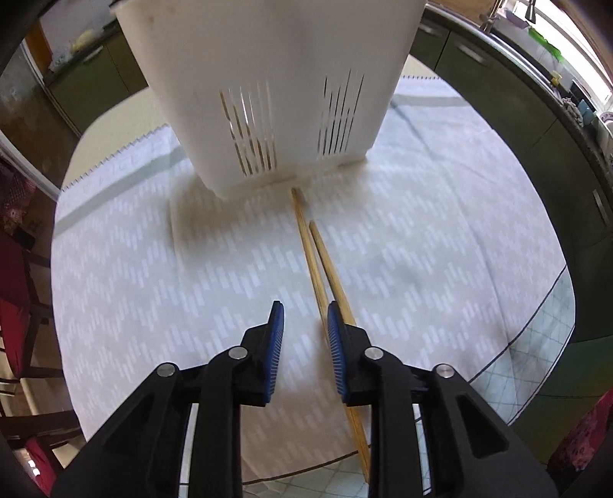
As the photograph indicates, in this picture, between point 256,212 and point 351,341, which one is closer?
point 351,341

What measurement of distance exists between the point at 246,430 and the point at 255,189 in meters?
0.178

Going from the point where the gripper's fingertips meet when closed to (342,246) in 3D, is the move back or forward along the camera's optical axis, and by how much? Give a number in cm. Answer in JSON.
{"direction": "forward", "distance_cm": 3.5}

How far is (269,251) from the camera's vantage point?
0.163 metres

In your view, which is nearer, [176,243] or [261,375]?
[261,375]

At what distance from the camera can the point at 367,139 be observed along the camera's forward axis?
162 millimetres

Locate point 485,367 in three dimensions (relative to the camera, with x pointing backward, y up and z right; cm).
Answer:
(-13.6, -9.8, 15.3)

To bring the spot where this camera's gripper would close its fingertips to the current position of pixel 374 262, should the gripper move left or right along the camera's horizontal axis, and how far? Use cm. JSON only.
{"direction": "right", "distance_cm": 5.0}

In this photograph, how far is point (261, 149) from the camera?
0.448ft

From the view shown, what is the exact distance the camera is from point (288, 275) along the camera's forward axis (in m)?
0.158

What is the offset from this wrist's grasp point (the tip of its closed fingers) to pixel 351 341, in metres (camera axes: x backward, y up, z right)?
(0.043, -0.001, 0.019)

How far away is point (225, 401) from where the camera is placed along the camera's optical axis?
5.8 centimetres

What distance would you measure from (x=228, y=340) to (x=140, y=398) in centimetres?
9.1

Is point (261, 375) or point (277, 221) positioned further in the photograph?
point (277, 221)

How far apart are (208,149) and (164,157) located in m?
0.116

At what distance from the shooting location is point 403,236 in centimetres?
17.0

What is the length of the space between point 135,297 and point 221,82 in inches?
6.40

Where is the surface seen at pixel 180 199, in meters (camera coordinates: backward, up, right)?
(-0.176, 0.043, -0.104)

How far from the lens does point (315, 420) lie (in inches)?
5.00

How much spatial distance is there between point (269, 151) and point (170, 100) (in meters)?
0.073

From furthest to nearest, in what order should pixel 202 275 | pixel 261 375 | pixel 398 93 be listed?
pixel 398 93 → pixel 202 275 → pixel 261 375

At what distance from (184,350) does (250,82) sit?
167 millimetres

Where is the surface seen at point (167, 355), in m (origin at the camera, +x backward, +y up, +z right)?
(-0.137, -0.075, -0.098)

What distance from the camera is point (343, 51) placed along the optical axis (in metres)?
0.081

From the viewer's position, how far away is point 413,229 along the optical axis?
17.2cm

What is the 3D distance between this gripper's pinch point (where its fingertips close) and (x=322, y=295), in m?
0.026

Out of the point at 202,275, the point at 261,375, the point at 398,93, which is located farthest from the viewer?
the point at 398,93
